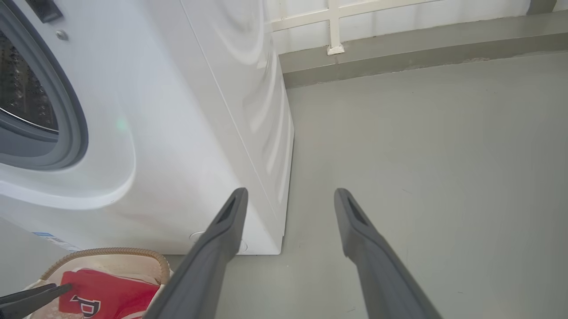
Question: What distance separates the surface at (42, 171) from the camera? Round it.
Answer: Maybe 31 centimeters.

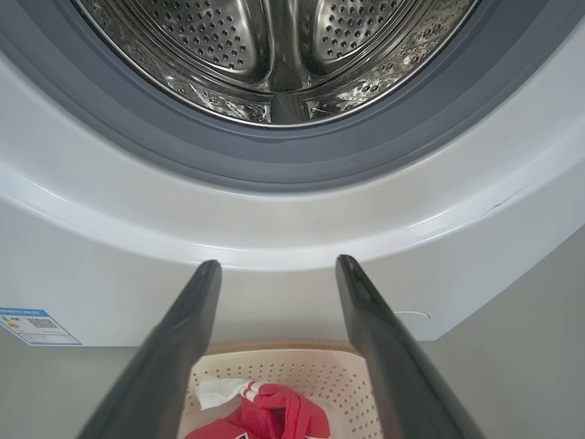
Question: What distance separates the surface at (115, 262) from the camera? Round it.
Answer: Maybe 23 centimeters.

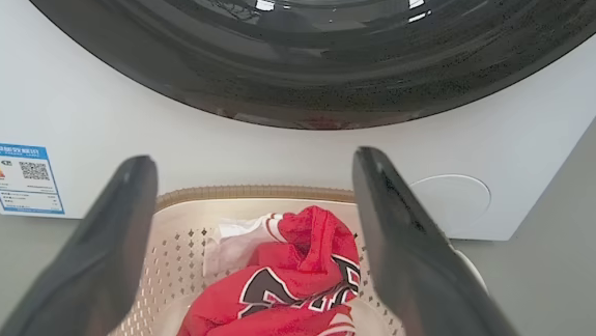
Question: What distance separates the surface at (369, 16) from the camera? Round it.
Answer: Maybe 35 centimeters.

